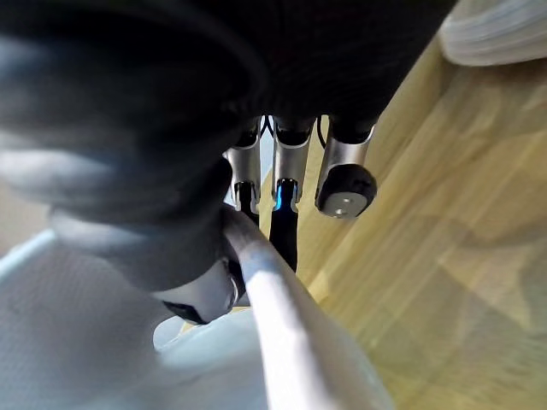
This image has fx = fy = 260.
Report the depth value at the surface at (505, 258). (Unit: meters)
0.12 m
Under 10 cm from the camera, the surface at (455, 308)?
no
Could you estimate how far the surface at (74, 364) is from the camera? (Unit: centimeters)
9 cm
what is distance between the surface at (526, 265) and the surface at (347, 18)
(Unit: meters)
0.14 m
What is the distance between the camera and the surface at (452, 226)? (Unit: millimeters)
145 mm
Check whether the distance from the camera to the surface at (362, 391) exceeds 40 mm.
yes
